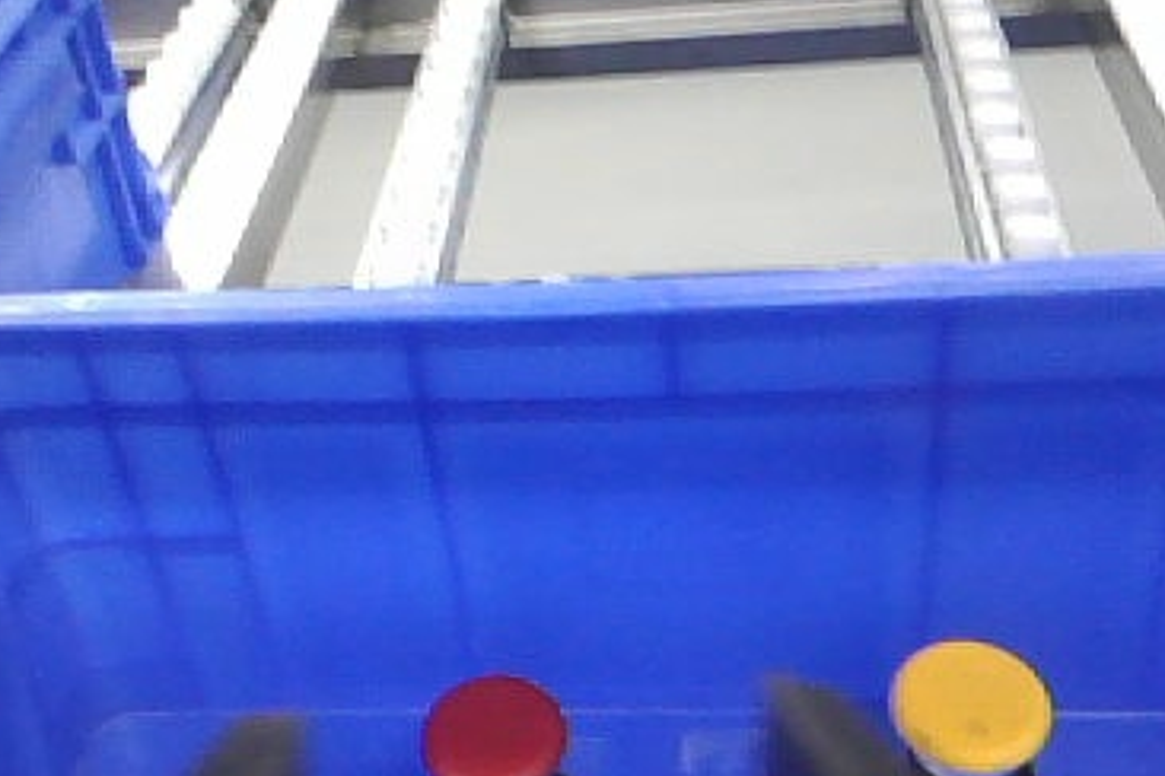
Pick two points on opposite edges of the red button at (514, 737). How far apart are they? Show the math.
True size ~ 3.7 cm
Edge pixels: (424, 737), (568, 737)
Apparent size = 568 - 424 = 144 px
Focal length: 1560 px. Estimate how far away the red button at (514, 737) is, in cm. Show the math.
Depth = focal length * true size / apparent size = 1560 * 3.7 / 144 = 40.1 cm
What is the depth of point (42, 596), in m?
0.48
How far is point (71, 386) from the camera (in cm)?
44.2
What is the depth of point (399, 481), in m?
0.45
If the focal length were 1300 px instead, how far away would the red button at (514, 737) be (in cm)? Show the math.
Depth = focal length * true size / apparent size = 1300 * 3.7 / 144 = 33.4 cm
